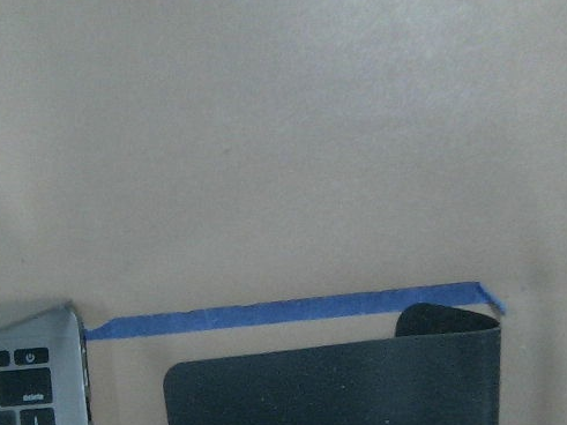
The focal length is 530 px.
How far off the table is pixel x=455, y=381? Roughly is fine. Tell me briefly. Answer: Pixel x=455, y=381 is 2 centimetres above the table.
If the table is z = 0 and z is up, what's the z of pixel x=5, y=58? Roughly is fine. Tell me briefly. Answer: Measured up from the table, pixel x=5, y=58 is at 0 centimetres.
